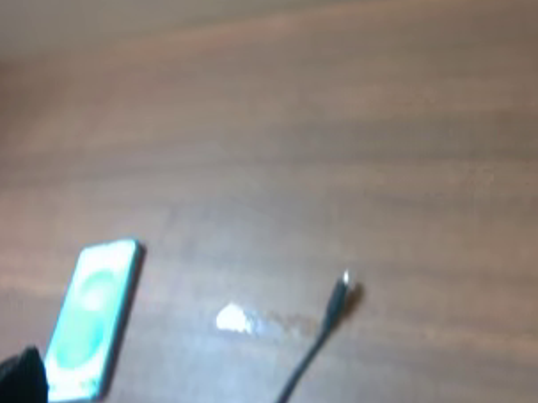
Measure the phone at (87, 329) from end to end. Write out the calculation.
Real span ~ 14.2 cm
Edge pixels: (68, 401), (112, 242)
Span in pixels = sqrt((112 - 68)**2 + (401 - 242)**2) = 165 px
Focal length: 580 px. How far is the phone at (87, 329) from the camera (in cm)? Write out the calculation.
Distance from the camera = focal length * real span / span in pixels = 580 * 14.2 / 165 = 49.9 cm
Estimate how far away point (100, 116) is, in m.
0.700
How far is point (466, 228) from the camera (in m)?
0.415
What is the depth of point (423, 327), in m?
0.381
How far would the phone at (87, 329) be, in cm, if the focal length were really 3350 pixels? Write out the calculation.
Distance from the camera = focal length * real span / span in pixels = 3350 * 14.2 / 165 = 288.3 cm
